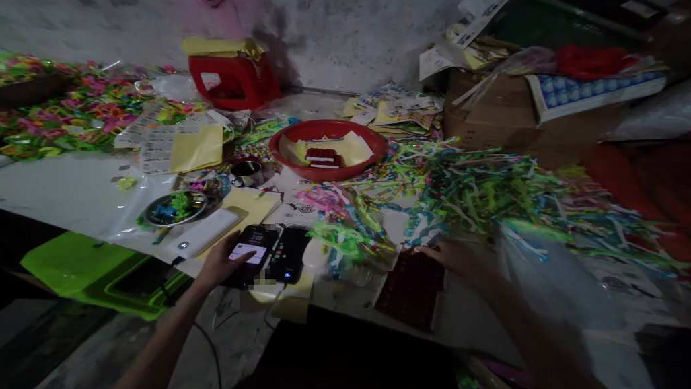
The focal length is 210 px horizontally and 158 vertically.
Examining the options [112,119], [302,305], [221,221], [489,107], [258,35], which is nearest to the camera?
[302,305]

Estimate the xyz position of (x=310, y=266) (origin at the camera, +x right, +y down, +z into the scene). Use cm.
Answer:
(-7.4, 19.8, 45.7)

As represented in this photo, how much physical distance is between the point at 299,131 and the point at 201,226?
47.4 cm

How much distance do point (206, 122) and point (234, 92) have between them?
1.462 ft

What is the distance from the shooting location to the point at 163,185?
1.942ft

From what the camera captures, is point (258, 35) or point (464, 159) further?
point (258, 35)

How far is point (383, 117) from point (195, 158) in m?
0.69

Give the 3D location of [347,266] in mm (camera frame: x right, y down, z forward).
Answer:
(2, 197, 463)

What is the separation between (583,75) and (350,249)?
2.333 ft

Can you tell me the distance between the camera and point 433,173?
2.133 feet

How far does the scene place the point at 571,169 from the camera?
0.78 meters

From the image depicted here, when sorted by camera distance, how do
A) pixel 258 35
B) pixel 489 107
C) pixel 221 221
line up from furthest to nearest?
pixel 258 35, pixel 489 107, pixel 221 221

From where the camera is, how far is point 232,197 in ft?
1.90

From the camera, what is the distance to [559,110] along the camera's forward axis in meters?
0.53

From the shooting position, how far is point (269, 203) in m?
0.57

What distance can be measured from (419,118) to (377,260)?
2.065 feet

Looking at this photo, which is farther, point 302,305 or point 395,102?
point 395,102

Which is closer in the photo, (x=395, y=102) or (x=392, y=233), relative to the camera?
(x=392, y=233)

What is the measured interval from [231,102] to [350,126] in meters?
0.61

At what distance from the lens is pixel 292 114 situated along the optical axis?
3.008ft

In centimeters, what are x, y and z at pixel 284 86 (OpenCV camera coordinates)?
(-37.0, -86.6, 115.6)

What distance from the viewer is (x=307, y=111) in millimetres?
948

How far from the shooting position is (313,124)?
0.66 metres
